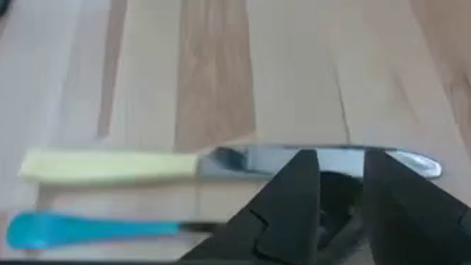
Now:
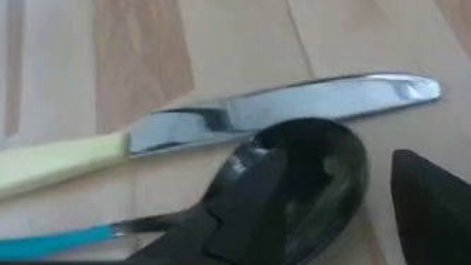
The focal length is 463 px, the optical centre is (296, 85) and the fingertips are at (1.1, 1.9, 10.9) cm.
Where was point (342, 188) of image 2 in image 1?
[358, 230]
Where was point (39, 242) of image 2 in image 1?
[117, 227]
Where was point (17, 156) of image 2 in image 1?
[110, 156]
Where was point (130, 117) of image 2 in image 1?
[202, 143]
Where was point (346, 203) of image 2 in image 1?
[356, 237]
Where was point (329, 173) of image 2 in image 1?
[350, 215]
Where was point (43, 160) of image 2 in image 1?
[129, 164]
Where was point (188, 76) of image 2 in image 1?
[252, 121]
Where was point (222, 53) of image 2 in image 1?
[282, 109]
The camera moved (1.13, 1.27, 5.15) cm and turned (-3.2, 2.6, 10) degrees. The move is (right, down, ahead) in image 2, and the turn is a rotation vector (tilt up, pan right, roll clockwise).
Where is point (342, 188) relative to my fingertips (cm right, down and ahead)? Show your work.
In image 1: (358, 230)
Lens distortion: small
Corrected for the turn = (358, 230) rotated by (3.2, -2.6, -10) degrees = (358, 191)
Shift in x = 358 - 342 = 16 px
Pixels from centre = 358 - 296 = 62 px
Depth = (focal length × move right - pixels from centre × move ahead) / shift = (463 × 1.13 - 62 × 5.15) / 16 = (523.19 - 319.3) / 16 = 203.89 / 16 = 12.7 cm
Right of the camera = (x - centre x) × depth / focal length = (342 - 296) × 12.7 / 463 = 1.3 cm
Down from the camera = (y - centre y) × depth / focal length = (188 - 85) × 12.7 / 463 = 2.8 cm
Offset = (right, down, depth) - fingertips = (1.3, 2.8, 12.7) - (1.1, 1.9, 10.9) = (0.2, 0.9, 1.8) cm
Would closing now pinch that exact spot? maybe
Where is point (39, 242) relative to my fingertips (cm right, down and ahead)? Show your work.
In image 1: (117, 227)
Lens distortion: small
Corrected for the turn = (117, 227) rotated by (3.2, -2.6, -10) degrees = (121, 232)
Shift in x = 121 - 39 = 82 px
Pixels from centre = 121 - 296 = -175 px
Depth = (focal length × move right - pixels from centre × move ahead) / shift = (463 × 1.13 - (-175) × 5.15) / 82 = (523.19 - (-901.25)) / 82 = 1424.44 / 82 = 17.4 cm
Right of the camera = (x - centre x) × depth / focal length = (39 - 296) × 17.4 / 463 = -9.7 cm
Down from the camera = (y - centre y) × depth / focal length = (242 - 85) × 17.4 / 463 = 5.9 cm
Offset = (right, down, depth) - fingertips = (-9.7, 5.9, 17.4) - (1.1, 1.9, 10.9) = (-10.8, 4.0, 6.5) cm
Would closing now pinch that exact spot? no
